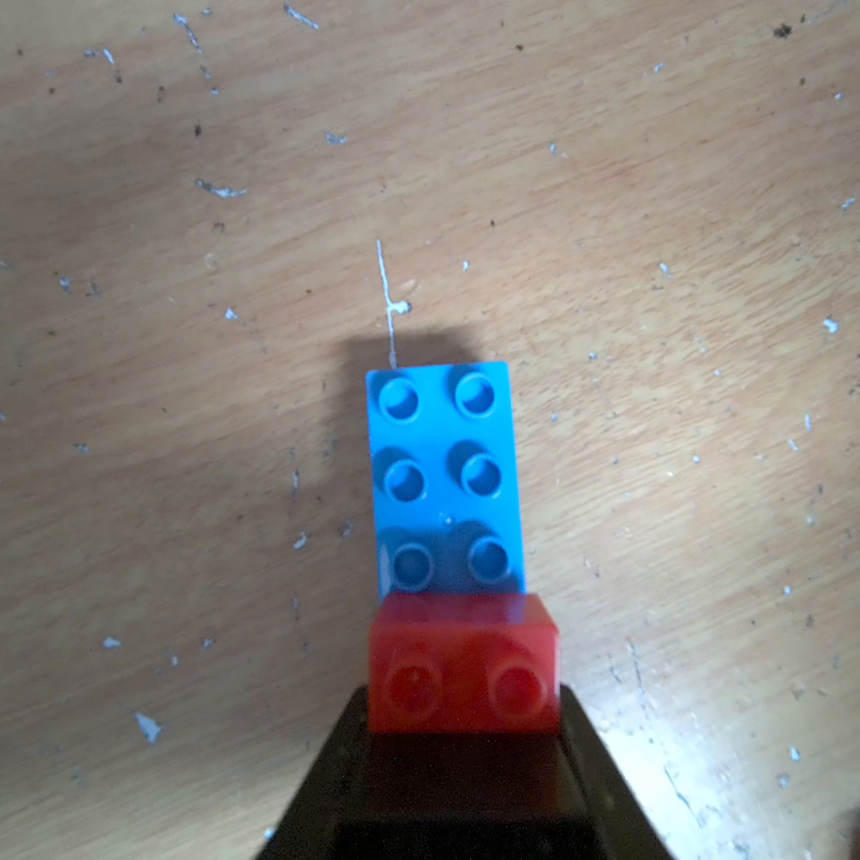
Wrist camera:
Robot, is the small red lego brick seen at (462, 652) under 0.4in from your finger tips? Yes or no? no
